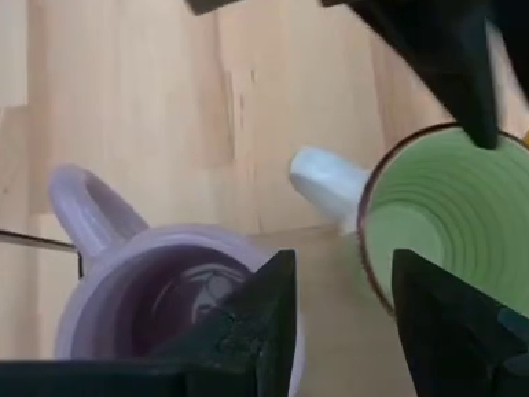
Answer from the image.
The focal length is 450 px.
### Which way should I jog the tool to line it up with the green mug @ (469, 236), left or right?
Right

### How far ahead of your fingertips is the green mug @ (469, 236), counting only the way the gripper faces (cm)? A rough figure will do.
10 cm

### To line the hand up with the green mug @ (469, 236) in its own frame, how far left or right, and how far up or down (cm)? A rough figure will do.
Right: 7 cm and down: 4 cm

